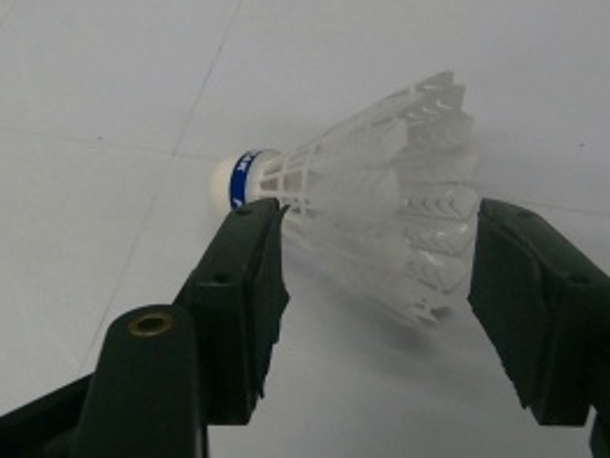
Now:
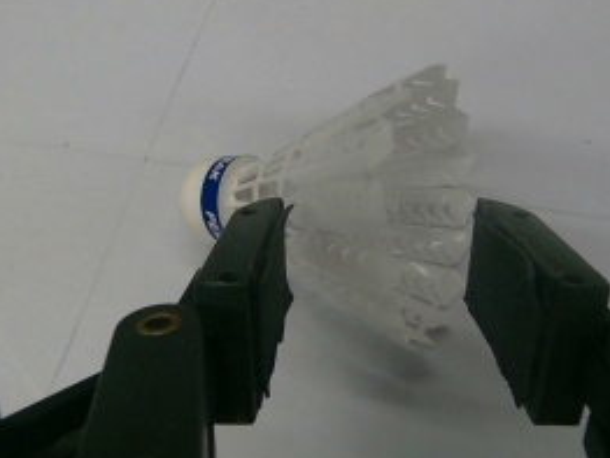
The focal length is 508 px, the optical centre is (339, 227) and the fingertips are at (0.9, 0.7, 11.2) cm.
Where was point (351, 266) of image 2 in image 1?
[363, 251]
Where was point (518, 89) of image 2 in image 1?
[519, 95]
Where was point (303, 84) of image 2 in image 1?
[322, 86]
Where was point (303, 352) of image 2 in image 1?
[317, 328]
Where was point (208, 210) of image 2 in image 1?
[236, 198]
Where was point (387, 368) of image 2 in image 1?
[395, 343]
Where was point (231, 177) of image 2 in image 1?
[257, 169]
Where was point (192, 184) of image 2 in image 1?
[220, 175]
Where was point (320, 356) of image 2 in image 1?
[332, 332]
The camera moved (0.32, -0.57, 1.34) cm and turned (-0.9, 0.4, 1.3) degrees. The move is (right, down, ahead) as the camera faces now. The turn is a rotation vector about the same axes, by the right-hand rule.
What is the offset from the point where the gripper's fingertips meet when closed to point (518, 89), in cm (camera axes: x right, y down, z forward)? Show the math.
In image 1: (519, 95)
Lens distortion: small
Without the rotation = (519, 95) rotated by (0.9, -0.4, -1.3) degrees = (513, 83)
Parallax in y = 83 - 89 = -6 px, too small to triangulate
Depth by eye ≈ 16.0 cm
Right of the camera = (x - centre x) * depth / focal length = (518 - 339) * 16.0 / 508 = 5.6 cm
Down from the camera = (y - centre y) * depth / focal length = (89 - 227) * 16.0 / 508 = -4.3 cm
Offset = (right, down, depth) - fingertips = (5.6, -4.3, 16.0) - (0.9, 0.7, 11.2) = (4.7, -5.0, 4.8) cm
If I closed now, would that point be between the fingertips? no
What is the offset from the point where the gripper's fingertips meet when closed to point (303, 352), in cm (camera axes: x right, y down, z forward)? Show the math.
In image 1: (317, 328)
Lens distortion: small
Without the rotation = (317, 328) rotated by (0.9, -0.4, -1.3) degrees = (316, 320)
Parallax in y = 320 - 352 = -32 px
Pixels from centre = 320 - 227 = 93 px
Depth = (focal length * move down - pixels from centre * move ahead) / parallax = (508 * (-0.57) - 93 * 1.34) / (-32) = (-289.56 - 124.62) / (-32) = -414.18 / (-32) = 12.9 cm
Right of the camera = (x - centre x) * depth / focal length = (303 - 339) * 12.9 / 508 = -0.9 cm
Down from the camera = (y - centre y) * depth / focal length = (352 - 227) * 12.9 / 508 = 3.2 cm
Offset = (right, down, depth) - fingertips = (-0.9, 3.2, 12.9) - (0.9, 0.7, 11.2) = (-1.8, 2.5, 1.7) cm
If I closed now, would that point be between the fingertips? no
